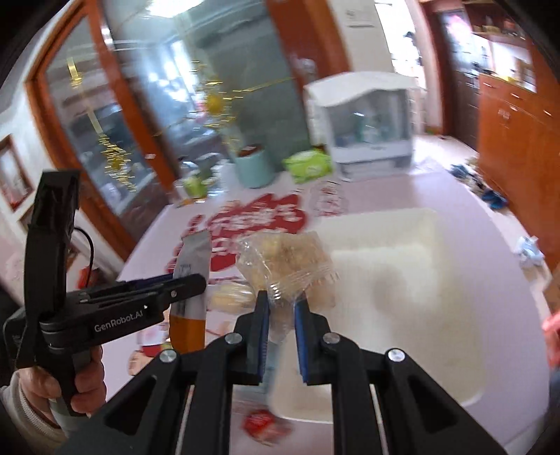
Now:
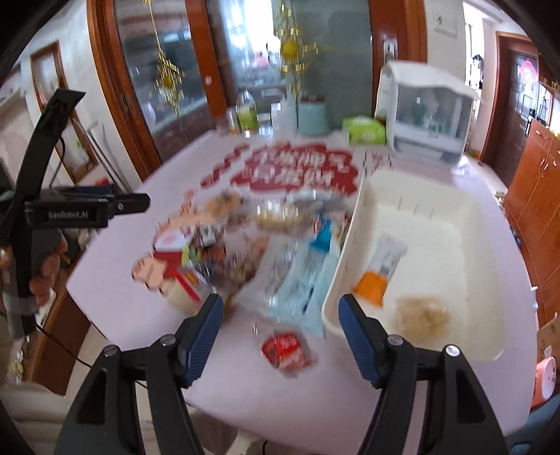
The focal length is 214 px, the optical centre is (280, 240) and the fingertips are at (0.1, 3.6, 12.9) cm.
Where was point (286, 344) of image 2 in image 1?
[260, 422]
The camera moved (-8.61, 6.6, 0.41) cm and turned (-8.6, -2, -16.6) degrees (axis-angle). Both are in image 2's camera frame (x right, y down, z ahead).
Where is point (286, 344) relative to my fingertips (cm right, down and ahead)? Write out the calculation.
In image 1: (260, 422)
Lens distortion: too large to triangulate
Depth ~ 23.5 cm
Right of the camera ~ 0.7 cm
Down from the camera ~ 12.5 cm
From the fingertips = (right, down, depth) - fingertips = (0.7, 12.5, 23.5) - (0.1, 3.6, 12.9) = (0.6, 8.9, 10.6) cm
Between the fingers? no
